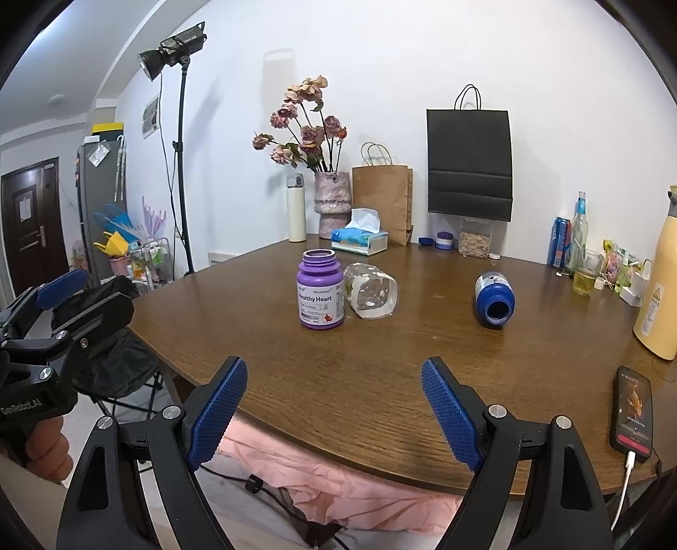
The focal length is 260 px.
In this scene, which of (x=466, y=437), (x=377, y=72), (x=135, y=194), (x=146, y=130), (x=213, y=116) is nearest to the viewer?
(x=466, y=437)

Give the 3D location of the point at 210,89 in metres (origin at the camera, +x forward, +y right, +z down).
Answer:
(1.030, -0.698, -1.114)

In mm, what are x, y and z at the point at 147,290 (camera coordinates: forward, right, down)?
(1597, -1407, 29)

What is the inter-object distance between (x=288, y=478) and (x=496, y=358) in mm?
291

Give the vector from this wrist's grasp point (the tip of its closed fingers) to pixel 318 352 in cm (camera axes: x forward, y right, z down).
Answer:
(17.4, -2.0, 4.1)

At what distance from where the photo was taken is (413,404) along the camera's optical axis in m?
0.219

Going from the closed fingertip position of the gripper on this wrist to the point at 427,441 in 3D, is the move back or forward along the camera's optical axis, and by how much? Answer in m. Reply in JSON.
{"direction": "forward", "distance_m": 0.047}

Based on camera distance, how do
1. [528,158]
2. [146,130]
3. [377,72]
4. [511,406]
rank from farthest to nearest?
1. [146,130]
2. [377,72]
3. [528,158]
4. [511,406]

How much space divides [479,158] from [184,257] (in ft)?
5.937

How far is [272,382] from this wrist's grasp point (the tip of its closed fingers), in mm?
153

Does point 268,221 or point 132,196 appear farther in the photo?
point 132,196

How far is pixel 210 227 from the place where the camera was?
1.375m

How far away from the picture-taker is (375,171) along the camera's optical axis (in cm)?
80.5

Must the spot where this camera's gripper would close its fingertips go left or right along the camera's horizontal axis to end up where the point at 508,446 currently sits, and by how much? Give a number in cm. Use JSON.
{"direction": "right", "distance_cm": 4.9}

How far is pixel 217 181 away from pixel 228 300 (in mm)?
1076

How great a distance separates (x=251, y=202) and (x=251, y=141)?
30.0 cm

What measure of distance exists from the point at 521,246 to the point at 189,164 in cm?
173.2

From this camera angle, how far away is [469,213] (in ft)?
2.097

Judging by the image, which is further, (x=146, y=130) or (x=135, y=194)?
(x=135, y=194)

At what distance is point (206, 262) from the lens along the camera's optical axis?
4.920 feet

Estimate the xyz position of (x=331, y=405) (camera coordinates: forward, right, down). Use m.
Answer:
(0.224, -0.002, 0.110)

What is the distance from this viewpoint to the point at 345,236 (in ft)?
2.364

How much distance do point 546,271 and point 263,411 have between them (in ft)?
2.618

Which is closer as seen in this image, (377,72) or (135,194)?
(377,72)

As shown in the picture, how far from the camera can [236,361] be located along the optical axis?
104mm

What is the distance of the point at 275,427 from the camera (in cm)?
19.8

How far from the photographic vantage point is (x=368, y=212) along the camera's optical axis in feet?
2.359
